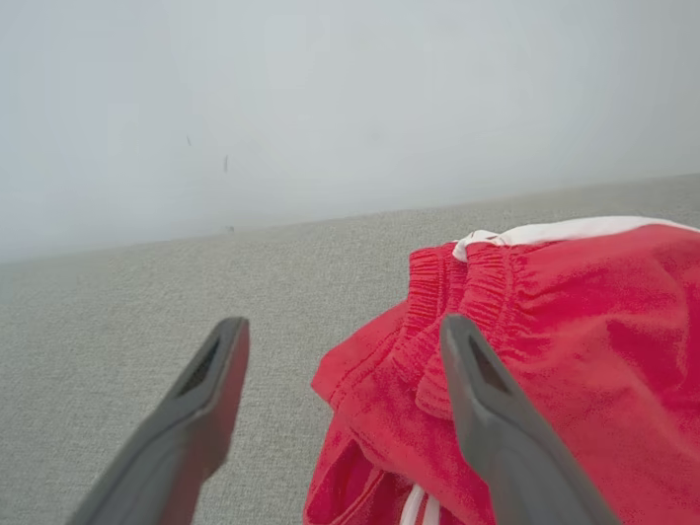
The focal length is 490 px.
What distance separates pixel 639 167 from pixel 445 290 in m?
0.422

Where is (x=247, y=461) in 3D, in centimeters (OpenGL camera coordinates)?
(-5.0, -9.7, -23.4)

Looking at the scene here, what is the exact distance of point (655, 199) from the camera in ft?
1.117

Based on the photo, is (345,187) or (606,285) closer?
(606,285)

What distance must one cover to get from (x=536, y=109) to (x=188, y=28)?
0.346 meters

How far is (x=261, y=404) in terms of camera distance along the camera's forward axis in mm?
257

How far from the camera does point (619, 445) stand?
0.445ft

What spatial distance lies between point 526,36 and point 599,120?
113 millimetres

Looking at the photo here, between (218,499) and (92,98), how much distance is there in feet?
1.554

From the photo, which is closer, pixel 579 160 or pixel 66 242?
pixel 579 160

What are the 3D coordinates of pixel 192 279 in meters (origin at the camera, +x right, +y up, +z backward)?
(-0.121, -0.014, -0.373)

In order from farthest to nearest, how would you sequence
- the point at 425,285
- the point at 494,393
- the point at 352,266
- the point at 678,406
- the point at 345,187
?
the point at 345,187, the point at 352,266, the point at 425,285, the point at 678,406, the point at 494,393

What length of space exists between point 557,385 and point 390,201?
43.7 centimetres

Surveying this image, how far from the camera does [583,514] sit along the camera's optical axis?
0.063m

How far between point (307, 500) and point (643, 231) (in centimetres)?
17.4

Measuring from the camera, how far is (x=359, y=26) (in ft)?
1.504

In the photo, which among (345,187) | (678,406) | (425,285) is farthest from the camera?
(345,187)

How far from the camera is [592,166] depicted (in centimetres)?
50.7

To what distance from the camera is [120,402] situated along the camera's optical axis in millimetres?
283

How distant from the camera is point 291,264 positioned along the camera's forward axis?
1.177 ft

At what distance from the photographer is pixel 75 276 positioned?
16.52 inches

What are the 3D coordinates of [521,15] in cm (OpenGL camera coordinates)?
(15.0, 21.7, -43.5)
